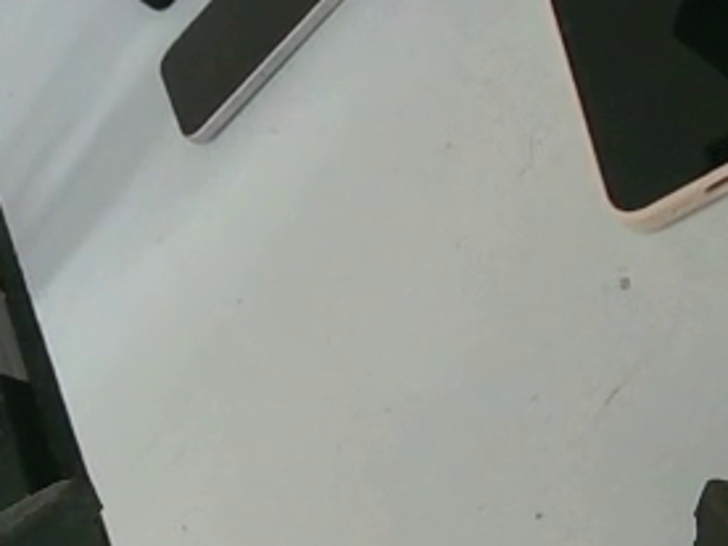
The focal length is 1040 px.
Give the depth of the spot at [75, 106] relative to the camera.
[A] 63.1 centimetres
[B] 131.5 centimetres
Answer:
[A] 63.1 centimetres
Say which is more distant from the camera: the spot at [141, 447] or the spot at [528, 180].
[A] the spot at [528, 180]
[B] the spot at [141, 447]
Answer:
[B] the spot at [141, 447]
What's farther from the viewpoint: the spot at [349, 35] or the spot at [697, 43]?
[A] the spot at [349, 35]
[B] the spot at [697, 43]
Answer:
[A] the spot at [349, 35]
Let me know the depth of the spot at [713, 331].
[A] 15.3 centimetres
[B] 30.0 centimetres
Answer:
[B] 30.0 centimetres
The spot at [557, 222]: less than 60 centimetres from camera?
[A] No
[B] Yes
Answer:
[B] Yes
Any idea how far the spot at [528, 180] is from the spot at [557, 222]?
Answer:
2.4 centimetres
